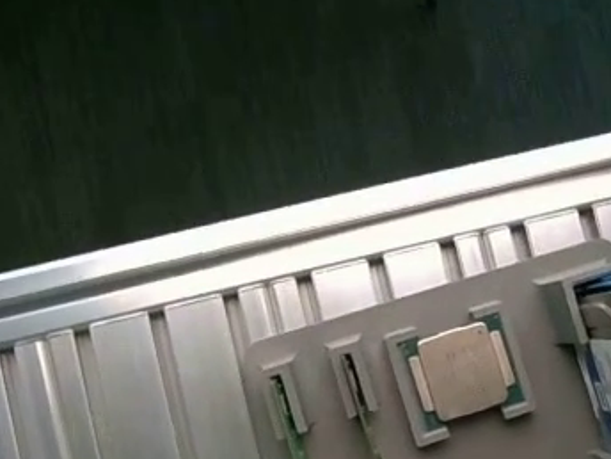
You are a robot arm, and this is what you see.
How far from the camera would you say the spot at pixel 457,200 is? Reply in plain English. -> Approximately 0.38 metres.
How far from the camera would you say the spot at pixel 416,96 is? Reply in plain English. -> Approximately 1.24 metres.
How far from the camera would you say the spot at pixel 144,434 is? Reply in plain English. -> Approximately 0.37 metres.
How far from the camera would you say the spot at pixel 144,214 is? Reply in plain English. -> Approximately 1.23 metres.
How far from the camera would you say the spot at pixel 420,68 is? Reply in plain English. -> Approximately 1.25 metres.
